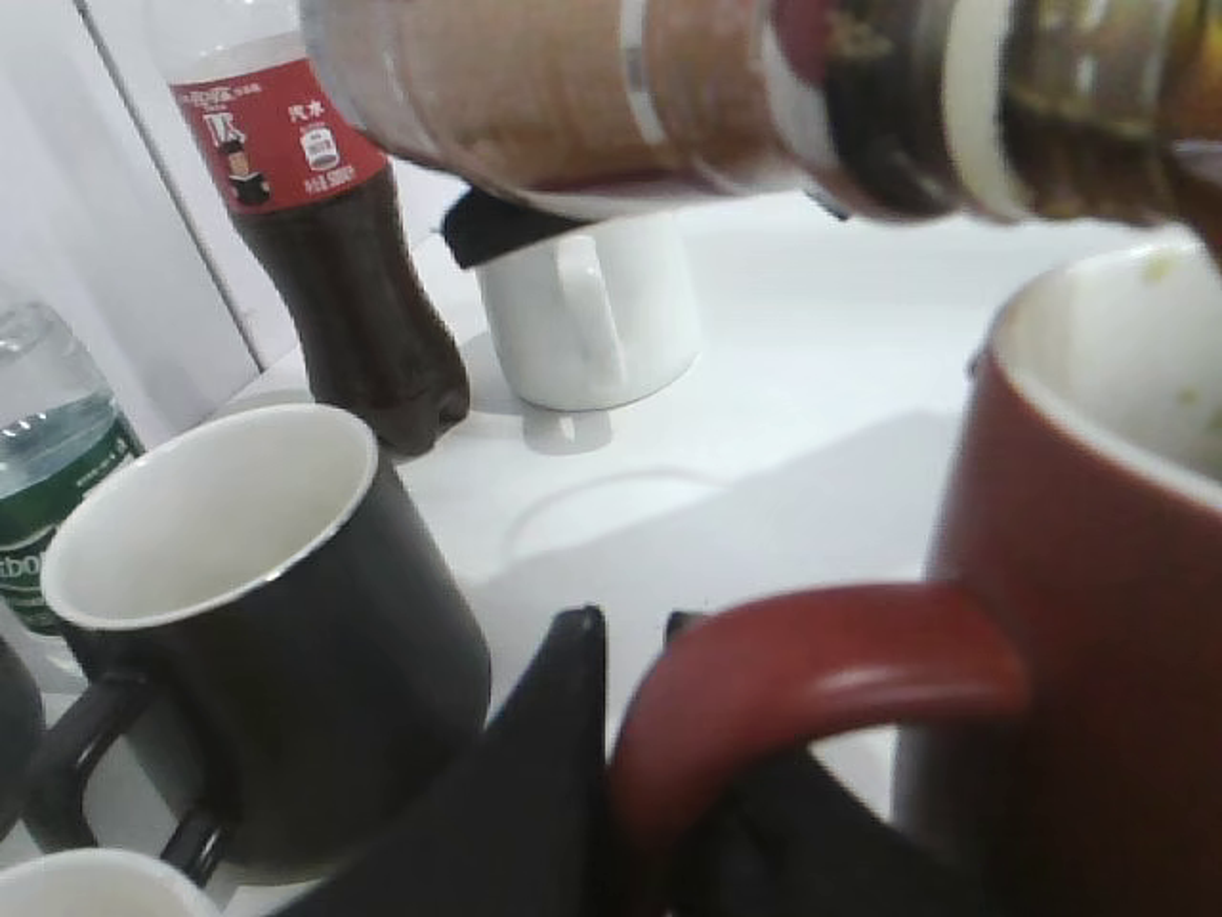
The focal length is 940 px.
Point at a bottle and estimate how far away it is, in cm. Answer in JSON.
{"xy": [302, 182], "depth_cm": 31.2}
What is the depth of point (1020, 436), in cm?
7.4
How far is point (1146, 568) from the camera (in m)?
0.064
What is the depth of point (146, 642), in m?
0.196
